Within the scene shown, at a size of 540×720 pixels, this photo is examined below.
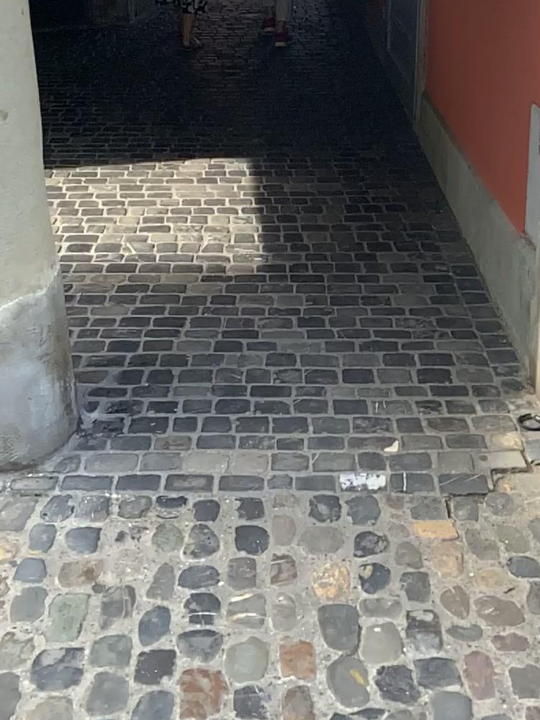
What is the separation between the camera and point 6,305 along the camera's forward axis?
2.67 m

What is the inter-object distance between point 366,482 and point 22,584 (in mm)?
821

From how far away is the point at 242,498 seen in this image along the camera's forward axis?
107 inches

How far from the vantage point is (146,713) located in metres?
2.10

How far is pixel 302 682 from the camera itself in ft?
7.09

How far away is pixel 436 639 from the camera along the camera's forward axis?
226cm

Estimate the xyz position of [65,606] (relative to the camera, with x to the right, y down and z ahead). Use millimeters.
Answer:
(-403, 487, 2365)

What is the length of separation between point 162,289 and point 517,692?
200 cm

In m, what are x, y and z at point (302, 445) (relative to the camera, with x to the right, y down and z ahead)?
(0.08, 0.21, 2.91)

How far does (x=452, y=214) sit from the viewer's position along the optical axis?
4.35m

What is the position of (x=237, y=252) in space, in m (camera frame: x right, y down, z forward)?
(-0.11, -0.38, 4.05)

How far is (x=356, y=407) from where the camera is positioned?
3.07 meters

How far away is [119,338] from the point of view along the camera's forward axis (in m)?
3.43

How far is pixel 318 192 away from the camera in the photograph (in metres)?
4.64
